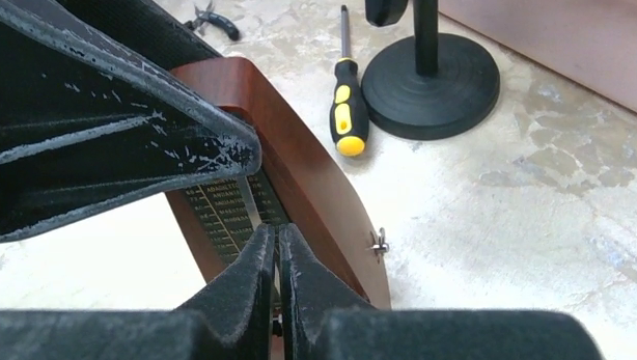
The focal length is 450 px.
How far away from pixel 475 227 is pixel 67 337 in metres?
0.304

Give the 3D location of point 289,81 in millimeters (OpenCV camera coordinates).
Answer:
(-28, -93, 427)

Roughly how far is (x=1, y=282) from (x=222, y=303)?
389 millimetres

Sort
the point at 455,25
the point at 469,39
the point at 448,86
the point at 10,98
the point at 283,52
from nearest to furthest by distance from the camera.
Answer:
the point at 10,98 < the point at 448,86 < the point at 469,39 < the point at 455,25 < the point at 283,52

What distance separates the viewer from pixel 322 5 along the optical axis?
0.482 metres

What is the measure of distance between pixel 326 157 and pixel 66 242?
295mm

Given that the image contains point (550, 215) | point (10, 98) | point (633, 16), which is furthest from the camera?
point (550, 215)

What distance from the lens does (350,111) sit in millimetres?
349

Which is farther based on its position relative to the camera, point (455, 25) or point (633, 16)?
point (455, 25)

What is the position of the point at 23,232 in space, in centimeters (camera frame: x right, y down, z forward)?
(-7.8, 1.4, 11.2)

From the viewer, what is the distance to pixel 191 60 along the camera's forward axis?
0.522 ft

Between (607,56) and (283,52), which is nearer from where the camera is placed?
(607,56)

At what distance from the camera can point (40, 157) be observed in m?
0.114

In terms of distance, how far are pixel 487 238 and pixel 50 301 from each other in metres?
0.334

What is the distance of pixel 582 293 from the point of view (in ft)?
0.894

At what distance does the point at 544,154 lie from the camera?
0.329m

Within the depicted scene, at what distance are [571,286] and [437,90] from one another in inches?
6.46

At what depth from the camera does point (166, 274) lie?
1.106ft

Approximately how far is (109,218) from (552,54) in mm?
379

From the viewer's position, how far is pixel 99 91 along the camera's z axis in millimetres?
108

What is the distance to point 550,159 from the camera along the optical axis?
325 millimetres

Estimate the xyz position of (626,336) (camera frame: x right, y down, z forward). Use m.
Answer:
(0.166, 0.085, 0.256)

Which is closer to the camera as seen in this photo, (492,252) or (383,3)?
(383,3)
